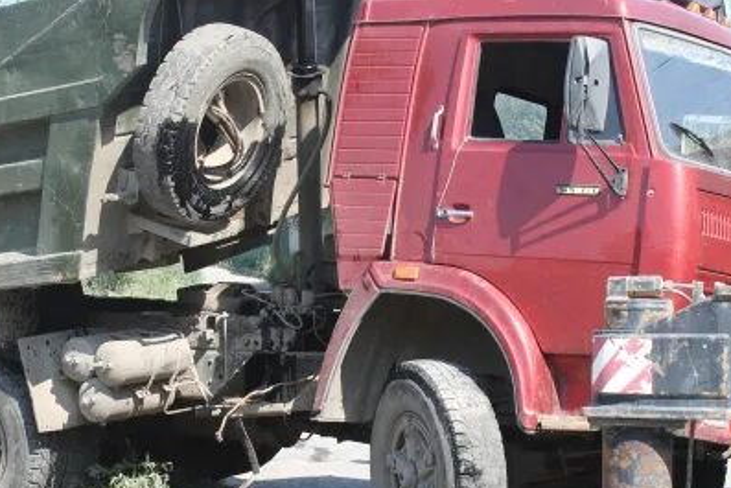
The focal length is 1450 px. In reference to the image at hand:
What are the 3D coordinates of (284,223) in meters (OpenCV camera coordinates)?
(-0.42, -0.11, 7.52)

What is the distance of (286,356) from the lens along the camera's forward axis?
722cm

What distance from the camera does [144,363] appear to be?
7014mm

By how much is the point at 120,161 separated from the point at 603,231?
2.44 m

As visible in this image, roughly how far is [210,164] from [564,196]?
1.88 meters

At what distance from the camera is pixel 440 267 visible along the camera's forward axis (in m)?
6.11

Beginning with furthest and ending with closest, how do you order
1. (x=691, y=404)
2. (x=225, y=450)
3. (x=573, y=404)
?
(x=225, y=450), (x=573, y=404), (x=691, y=404)

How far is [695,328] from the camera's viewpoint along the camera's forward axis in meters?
3.15

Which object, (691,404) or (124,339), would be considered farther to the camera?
(124,339)

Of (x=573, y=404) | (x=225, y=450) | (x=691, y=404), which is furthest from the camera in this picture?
(x=225, y=450)

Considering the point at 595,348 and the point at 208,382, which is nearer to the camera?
the point at 595,348

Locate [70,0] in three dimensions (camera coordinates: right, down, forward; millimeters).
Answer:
(-1424, -1175, 6953)

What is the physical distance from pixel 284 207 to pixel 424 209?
142 cm

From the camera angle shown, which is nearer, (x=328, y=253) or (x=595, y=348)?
(x=595, y=348)

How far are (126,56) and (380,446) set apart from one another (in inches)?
85.7

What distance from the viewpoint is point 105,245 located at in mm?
6956

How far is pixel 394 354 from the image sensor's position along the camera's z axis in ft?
21.3

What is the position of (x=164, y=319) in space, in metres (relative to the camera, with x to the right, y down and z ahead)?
(-1.03, 0.39, 7.39)

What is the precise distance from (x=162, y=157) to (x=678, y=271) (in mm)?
2363

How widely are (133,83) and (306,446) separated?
5.25m

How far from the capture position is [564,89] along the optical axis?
577cm

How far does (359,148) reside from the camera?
649 centimetres

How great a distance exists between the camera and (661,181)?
5667mm
